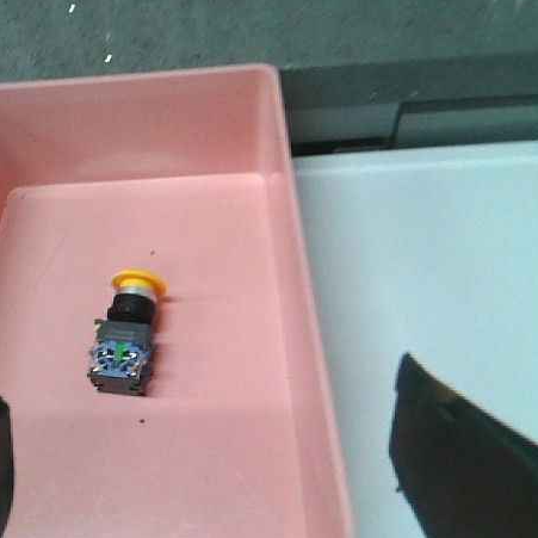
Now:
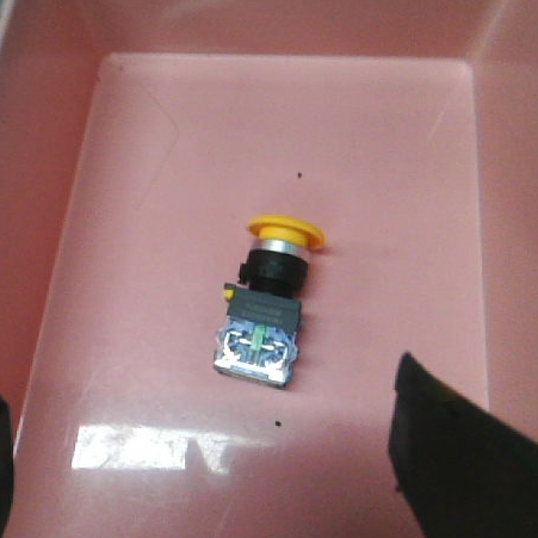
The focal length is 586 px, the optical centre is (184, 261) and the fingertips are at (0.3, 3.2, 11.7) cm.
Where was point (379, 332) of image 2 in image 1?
[212, 350]
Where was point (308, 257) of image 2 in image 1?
[155, 299]
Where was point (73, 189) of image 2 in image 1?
out of view
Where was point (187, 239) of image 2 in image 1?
[73, 302]
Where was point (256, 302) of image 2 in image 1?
[116, 328]
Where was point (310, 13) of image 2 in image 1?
[150, 149]
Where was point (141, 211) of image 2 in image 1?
[38, 288]
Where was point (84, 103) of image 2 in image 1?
out of view
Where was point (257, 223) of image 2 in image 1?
[116, 277]
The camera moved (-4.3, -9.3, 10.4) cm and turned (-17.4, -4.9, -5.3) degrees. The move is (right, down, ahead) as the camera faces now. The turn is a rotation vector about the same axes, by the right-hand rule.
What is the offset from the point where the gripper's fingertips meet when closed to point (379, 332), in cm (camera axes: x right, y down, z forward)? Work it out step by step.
In image 1: (212, 350)
Lens distortion: small
With the camera's turn undone = (212, 350) rotated by (17.4, 4.9, 5.3) degrees = (263, 175)
Disparity in y = 175 − 332 = -157 px
Pixels from centre = 175 − 261 = -86 px
Depth = (focal length × move down − pixels from centre × move ahead) / disparity = (586 × (-9.3) − (-86) × 10.4) / (-157) = (-5449.8 − (-894.4)) / (-157) = -4555.4 / (-157) = 29.0 cm
Right of the camera = (x − centre x) × depth / focal length = (379 − 184) × 29.0 / 586 = 9.7 cm
Down from the camera = (y − centre y) × depth / focal length = (332 − 261) × 29.0 / 586 = 3.5 cm
From the fingertips = (right, down, depth) − fingertips = (9.7, 3.5, 29.0) − (0.3, 3.2, 11.7) = (9.4, 0.3, 17.3) cm
Between the fingers? no
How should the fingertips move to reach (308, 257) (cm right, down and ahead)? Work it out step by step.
In image 1: (155, 299)
Lens distortion: small
With the camera's turn undone = (155, 299) rotated by (17.4, 4.9, 5.3) degrees = (210, 118)
Disparity in y = 118 − 257 = -139 px
Pixels from centre = 118 − 261 = -143 px
Depth = (focal length × move down − pixels from centre × move ahead) / disparity = (586 × (-9.3) − (-143) × 10.4) / (-139) = (-5449.8 − (-1487.2)) / (-139) = -3962.6 / (-139) = 28.5 cm
Right of the camera = (x − centre x) × depth / focal length = (308 − 184) × 28.5 / 586 = 6.0 cm
Down from the camera = (y − centre y) × depth / focal length = (257 − 261) × 28.5 / 586 = -0.2 cm
From the fingertips = (right, down, depth) − fingertips = (6.0, -0.2, 28.5) − (0.3, 3.2, 11.7) = (5.7, -3.4, 16.8) cm
Between the fingers? no
